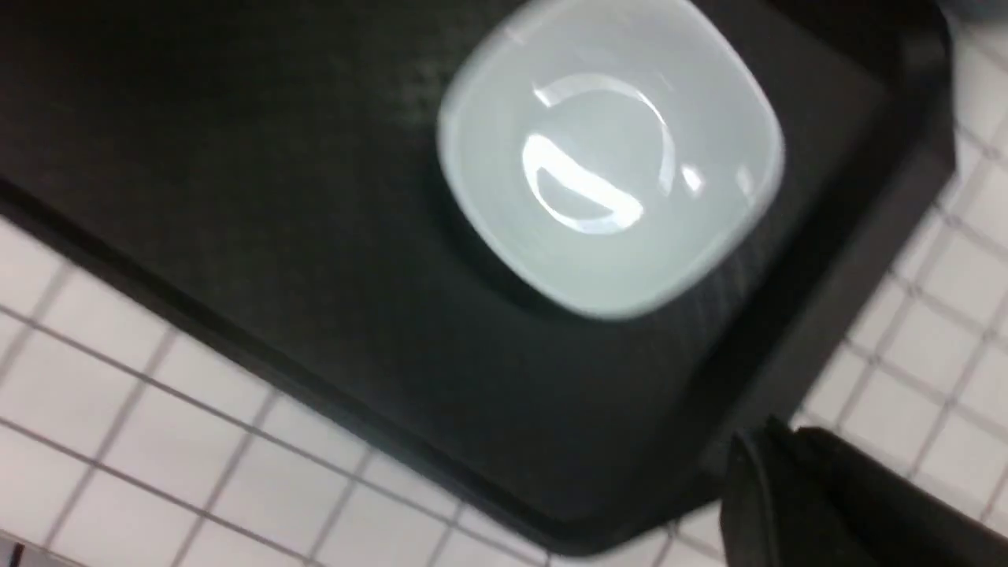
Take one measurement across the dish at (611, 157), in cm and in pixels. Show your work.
True size ≈ 13.6 cm
Opposite edges: (492, 251), (725, 40)
Size in pixels = √((725 − 492)² + (251 − 40)²) = 314 px
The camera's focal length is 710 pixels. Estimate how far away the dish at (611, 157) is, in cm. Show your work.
Distance from the camera = focal length × true size ÷ size in pixels = 710 × 13.6 ÷ 314 = 30.8 cm
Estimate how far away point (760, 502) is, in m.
0.091
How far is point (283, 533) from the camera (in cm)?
31.3
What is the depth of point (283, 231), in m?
0.305
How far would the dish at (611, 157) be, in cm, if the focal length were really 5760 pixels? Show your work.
Distance from the camera = focal length × true size ÷ size in pixels = 5760 × 13.6 ÷ 314 = 249.5 cm
